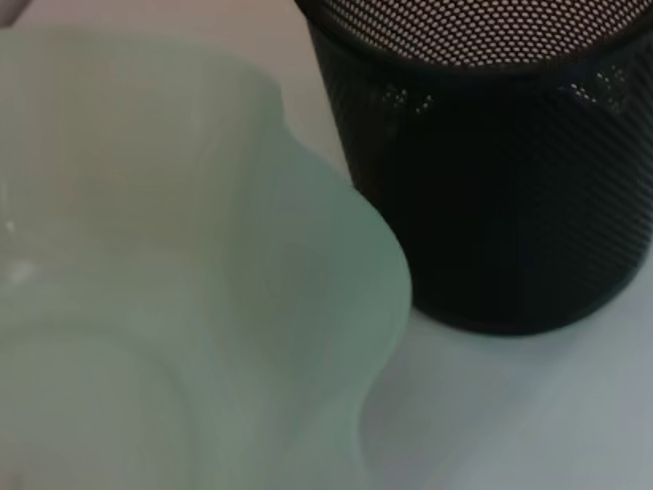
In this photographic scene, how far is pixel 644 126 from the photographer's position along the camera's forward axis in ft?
0.646

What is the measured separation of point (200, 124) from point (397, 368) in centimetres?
8.3

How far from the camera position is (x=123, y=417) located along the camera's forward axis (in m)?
0.259

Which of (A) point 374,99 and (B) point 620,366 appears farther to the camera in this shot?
(B) point 620,366

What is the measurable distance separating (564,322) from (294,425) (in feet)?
0.242

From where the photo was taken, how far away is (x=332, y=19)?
0.593ft

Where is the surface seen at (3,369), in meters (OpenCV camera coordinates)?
(-0.089, 0.034, 0.273)

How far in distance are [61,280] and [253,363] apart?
0.066 m

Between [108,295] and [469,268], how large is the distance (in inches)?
4.29

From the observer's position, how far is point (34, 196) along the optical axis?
0.286 meters

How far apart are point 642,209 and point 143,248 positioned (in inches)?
5.47

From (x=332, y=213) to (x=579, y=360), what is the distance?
7.6 centimetres

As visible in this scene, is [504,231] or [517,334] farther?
[517,334]

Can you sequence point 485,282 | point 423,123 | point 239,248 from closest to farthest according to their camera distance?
1. point 423,123
2. point 485,282
3. point 239,248

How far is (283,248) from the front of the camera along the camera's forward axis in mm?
243

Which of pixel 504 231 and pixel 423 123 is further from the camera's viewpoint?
pixel 504 231

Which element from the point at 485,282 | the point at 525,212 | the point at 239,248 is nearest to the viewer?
the point at 525,212

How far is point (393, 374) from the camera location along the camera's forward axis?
253 millimetres

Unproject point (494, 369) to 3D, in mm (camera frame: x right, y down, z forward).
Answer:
(43, 32, 248)

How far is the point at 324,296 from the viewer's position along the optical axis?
22.6 centimetres

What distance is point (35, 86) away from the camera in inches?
10.73

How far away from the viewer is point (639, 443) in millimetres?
230

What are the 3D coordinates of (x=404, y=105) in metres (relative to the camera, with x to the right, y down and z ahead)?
(0.015, -0.026, 0.181)
